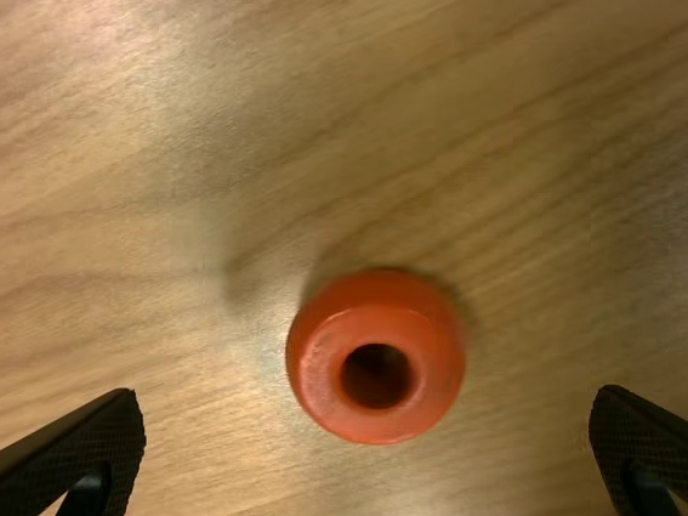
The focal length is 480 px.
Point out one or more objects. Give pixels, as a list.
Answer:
- orange ring (322, 372)

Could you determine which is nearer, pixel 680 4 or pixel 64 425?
pixel 64 425

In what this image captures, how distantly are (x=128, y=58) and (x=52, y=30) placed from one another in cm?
1.7

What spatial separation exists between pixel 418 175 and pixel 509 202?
0.075 feet

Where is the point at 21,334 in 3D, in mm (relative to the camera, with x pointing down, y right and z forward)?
(21, -88, 132)

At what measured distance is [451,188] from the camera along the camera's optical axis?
0.112 metres

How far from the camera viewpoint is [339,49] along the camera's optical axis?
0.339 ft

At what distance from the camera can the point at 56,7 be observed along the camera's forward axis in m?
0.104

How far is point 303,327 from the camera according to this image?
0.357 ft

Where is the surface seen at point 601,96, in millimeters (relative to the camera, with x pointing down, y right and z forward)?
(-36, 58, 103)

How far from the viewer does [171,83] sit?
4.25 inches

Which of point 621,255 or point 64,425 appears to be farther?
point 621,255

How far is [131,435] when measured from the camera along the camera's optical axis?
7.9cm

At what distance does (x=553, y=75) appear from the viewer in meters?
0.102

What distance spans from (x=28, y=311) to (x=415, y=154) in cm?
11.0

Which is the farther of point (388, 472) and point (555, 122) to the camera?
point (388, 472)

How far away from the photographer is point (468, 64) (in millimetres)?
103

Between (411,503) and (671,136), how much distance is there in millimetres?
123
